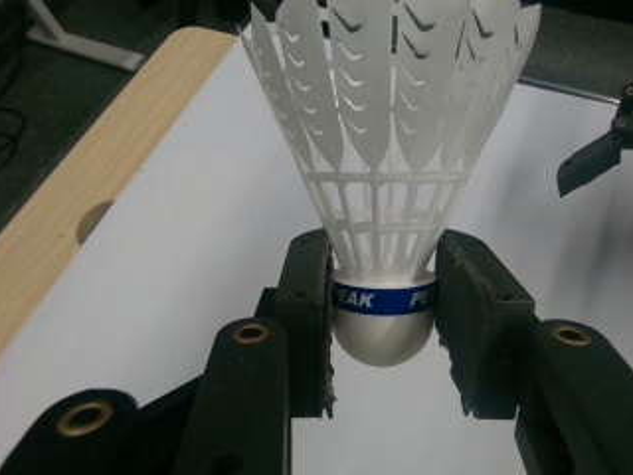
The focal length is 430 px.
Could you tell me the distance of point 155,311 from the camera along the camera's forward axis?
32.0 centimetres

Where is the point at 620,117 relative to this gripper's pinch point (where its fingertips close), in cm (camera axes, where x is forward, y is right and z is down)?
(12.4, 15.8, -7.6)

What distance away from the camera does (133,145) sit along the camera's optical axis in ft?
1.368

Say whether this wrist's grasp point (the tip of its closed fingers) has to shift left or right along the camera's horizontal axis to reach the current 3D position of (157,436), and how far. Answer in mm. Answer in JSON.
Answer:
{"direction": "left", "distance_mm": 41}

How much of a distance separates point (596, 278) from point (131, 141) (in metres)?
0.412

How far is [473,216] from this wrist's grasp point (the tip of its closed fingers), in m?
0.229

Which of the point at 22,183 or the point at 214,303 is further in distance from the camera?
the point at 22,183

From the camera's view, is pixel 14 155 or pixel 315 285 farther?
pixel 14 155

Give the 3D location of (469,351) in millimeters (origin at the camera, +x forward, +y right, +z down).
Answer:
(77, 28, 21)

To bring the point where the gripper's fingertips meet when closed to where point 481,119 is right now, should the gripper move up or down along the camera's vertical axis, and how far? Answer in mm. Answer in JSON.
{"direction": "up", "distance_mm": 27}

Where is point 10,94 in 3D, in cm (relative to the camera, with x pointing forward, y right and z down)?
(150.3, -102.8, -48.5)

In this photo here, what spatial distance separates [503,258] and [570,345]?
25.2 cm

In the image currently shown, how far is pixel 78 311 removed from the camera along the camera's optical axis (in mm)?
329

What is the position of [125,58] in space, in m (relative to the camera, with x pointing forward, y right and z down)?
(1.485, -0.644, -0.607)

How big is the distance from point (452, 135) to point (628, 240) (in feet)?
0.978

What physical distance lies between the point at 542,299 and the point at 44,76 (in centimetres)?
176.0

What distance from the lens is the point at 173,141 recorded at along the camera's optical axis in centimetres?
39.0

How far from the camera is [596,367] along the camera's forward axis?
5.8 centimetres

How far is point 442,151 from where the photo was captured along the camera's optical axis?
0.072 meters

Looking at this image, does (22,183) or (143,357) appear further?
(22,183)

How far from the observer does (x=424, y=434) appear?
0.254 meters

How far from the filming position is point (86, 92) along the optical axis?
1.464 metres

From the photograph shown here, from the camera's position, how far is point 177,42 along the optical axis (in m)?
0.478

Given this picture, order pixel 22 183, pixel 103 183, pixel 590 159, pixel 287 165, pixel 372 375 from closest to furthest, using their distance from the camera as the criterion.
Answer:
pixel 590 159 < pixel 372 375 < pixel 287 165 < pixel 103 183 < pixel 22 183

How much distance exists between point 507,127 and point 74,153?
1.307 feet

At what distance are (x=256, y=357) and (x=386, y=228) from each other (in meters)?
0.031

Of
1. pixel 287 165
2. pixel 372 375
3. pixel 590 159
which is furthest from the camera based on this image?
pixel 287 165
